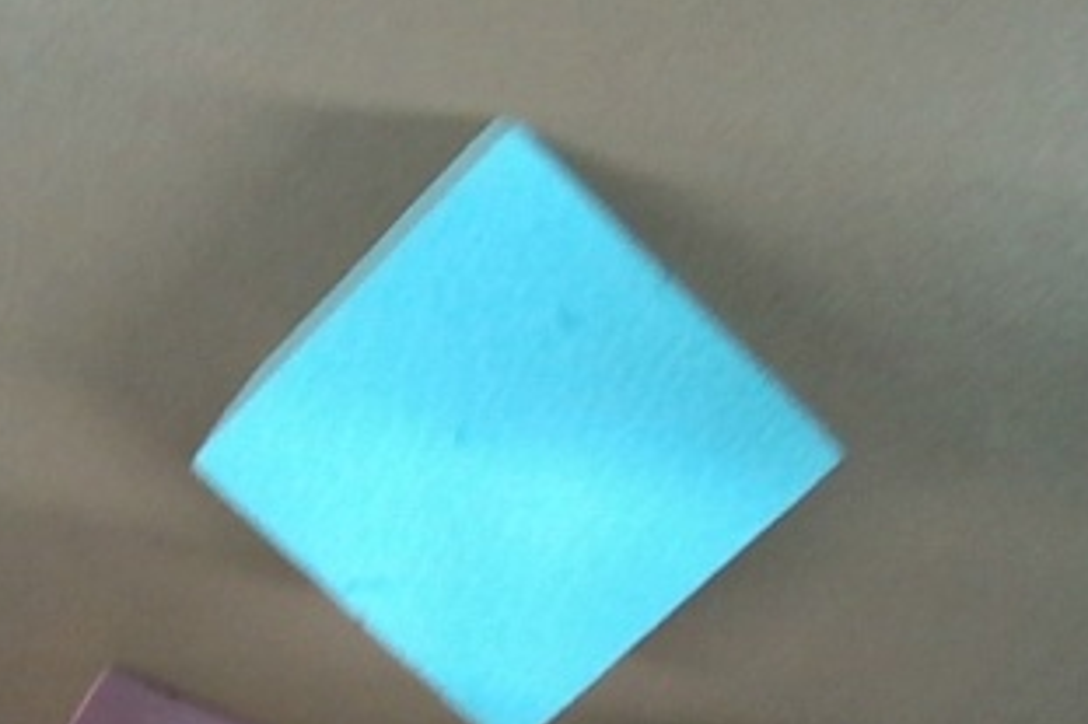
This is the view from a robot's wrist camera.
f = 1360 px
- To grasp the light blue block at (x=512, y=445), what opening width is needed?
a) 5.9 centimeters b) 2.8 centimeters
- a
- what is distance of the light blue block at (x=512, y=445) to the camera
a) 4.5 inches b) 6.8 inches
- b
